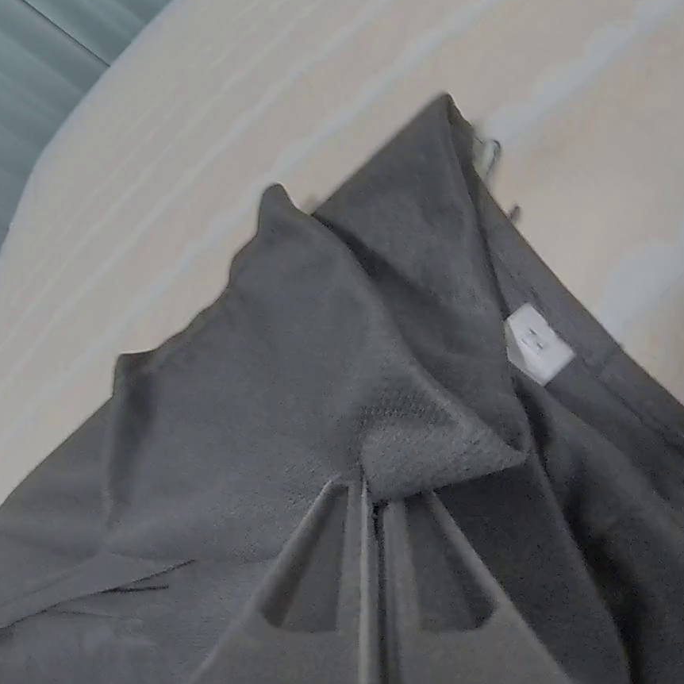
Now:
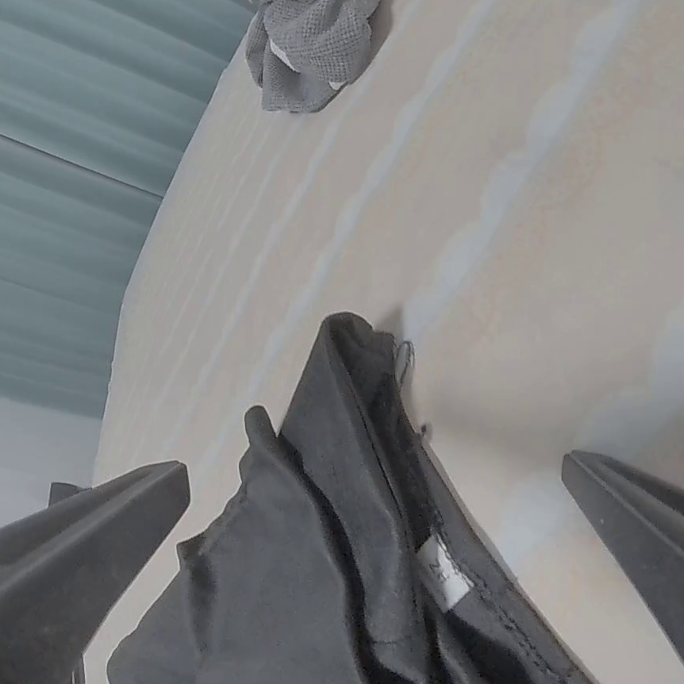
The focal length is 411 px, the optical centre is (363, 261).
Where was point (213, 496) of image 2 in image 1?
[158, 323]
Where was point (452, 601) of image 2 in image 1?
[551, 372]
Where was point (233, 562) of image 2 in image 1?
[190, 382]
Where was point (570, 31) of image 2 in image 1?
out of view
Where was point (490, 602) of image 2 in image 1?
[595, 370]
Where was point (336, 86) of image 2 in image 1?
out of view
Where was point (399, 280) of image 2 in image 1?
[484, 96]
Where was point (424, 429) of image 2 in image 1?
[513, 211]
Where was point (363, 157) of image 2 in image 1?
[439, 6]
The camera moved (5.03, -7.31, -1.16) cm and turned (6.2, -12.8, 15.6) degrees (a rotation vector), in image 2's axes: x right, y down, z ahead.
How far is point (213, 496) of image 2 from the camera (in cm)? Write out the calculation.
In image 1: (158, 323)
Lens distortion: too large to triangulate
Depth by eye ≈ 24.2 cm
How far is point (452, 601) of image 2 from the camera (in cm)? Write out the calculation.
In image 1: (551, 372)
Lens distortion: too large to triangulate
Depth by eye ≈ 9.3 cm
